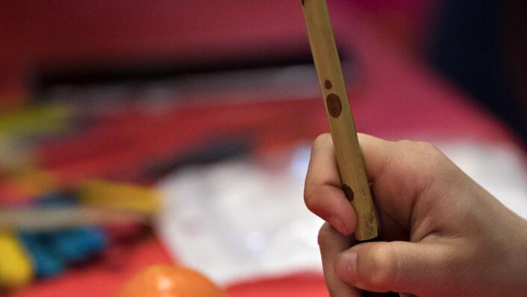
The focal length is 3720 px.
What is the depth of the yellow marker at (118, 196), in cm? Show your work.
Opposite edges: (76, 189), (160, 201)
Real span parallel to the image plane ~ 4.1 cm
Apparent span = sqrt((160 - 76)**2 + (201 - 189)**2) = 85 px
Distance from the camera = focal length * real span / apparent span = 3720 * 4.1 / 85 = 179.4 cm
